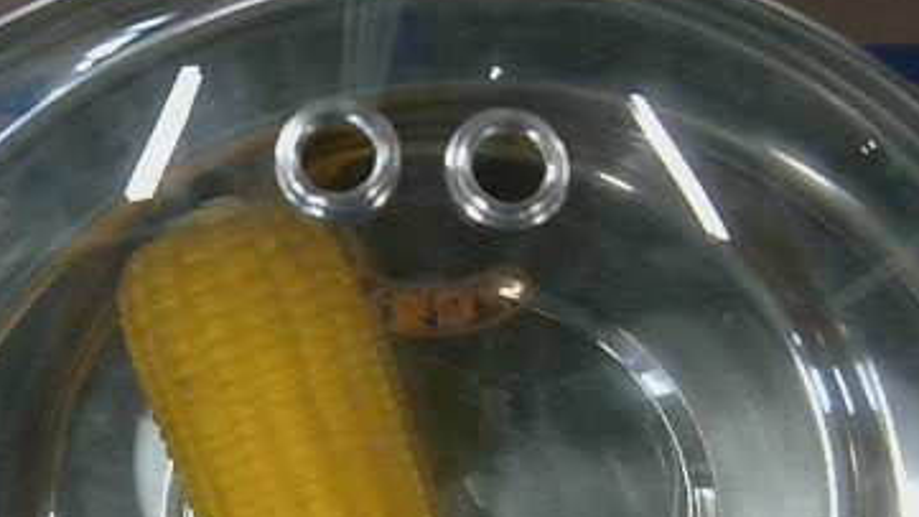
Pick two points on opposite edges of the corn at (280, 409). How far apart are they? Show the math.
Physical size ≈ 4.9 cm
Endpoints: (167, 447), (396, 371)
Size in pixels = √((396 - 167)² + (447 - 371)²) = 241 px
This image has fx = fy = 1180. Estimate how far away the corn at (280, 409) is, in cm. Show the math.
Depth = focal length × physical size / size in pixels = 1180 × 4.9 / 241 = 24.0 cm
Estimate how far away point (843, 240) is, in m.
0.21
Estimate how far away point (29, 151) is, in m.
0.18
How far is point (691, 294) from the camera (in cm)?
24.7
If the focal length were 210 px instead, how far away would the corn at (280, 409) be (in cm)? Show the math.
Depth = focal length × physical size / size in pixels = 210 × 4.9 / 241 = 4.3 cm
